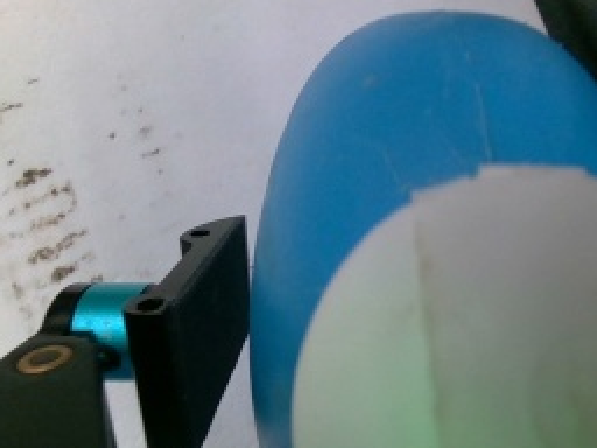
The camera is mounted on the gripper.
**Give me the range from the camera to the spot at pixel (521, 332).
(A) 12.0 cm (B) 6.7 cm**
B

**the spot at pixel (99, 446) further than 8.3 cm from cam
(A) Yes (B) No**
B

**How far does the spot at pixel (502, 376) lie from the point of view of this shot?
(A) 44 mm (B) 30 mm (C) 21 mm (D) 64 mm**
D

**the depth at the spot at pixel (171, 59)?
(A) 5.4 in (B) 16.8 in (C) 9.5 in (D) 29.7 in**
C

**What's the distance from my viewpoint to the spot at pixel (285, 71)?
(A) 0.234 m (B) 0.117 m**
A

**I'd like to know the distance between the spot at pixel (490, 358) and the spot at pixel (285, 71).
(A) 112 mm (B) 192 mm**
B

